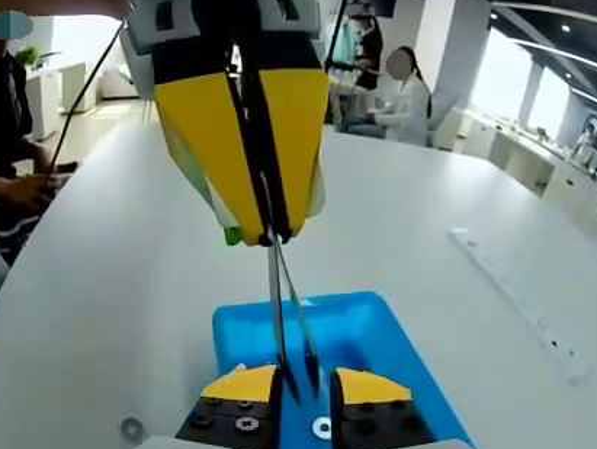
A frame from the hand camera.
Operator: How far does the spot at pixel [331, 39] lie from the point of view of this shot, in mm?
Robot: 1591 mm
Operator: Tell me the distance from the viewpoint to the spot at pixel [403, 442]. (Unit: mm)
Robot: 60 mm
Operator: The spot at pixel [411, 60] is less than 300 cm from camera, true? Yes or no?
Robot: Yes
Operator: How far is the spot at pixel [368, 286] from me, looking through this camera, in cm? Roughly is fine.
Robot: 30 cm
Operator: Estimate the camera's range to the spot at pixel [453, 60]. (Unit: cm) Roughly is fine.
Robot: 321 cm
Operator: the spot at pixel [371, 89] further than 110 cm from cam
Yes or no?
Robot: Yes
